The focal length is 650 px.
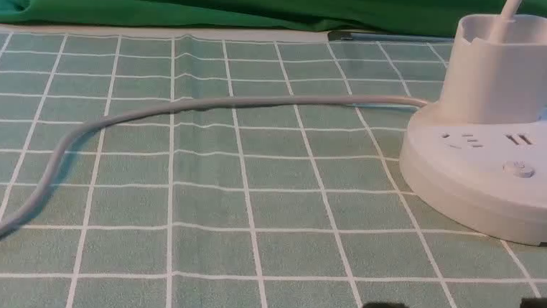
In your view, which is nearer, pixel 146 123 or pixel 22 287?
pixel 22 287

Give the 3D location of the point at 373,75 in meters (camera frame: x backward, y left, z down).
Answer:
(-0.534, -0.080, -0.063)

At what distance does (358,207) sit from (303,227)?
4.1cm

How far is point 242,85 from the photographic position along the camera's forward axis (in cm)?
50.0

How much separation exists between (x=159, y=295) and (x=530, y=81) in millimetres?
255

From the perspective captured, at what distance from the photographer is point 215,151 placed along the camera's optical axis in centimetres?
42.0

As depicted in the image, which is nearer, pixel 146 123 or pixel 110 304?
pixel 110 304

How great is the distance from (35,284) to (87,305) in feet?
0.10

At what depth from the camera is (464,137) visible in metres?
0.40

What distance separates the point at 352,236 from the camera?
14.18 inches

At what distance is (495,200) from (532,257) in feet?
0.12

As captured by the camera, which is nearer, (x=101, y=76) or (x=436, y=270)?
(x=436, y=270)

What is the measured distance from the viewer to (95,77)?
490 millimetres

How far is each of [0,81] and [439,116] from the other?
0.31 metres

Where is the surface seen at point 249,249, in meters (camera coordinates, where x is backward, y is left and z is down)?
(-0.341, 0.013, 0.051)

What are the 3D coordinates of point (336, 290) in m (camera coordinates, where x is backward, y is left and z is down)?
(-0.322, -0.031, 0.068)

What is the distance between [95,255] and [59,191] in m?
0.06

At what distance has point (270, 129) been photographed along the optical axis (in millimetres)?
450

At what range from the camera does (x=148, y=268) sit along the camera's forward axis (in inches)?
12.57

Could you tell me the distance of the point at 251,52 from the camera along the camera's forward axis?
0.55 m

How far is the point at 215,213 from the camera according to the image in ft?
1.19
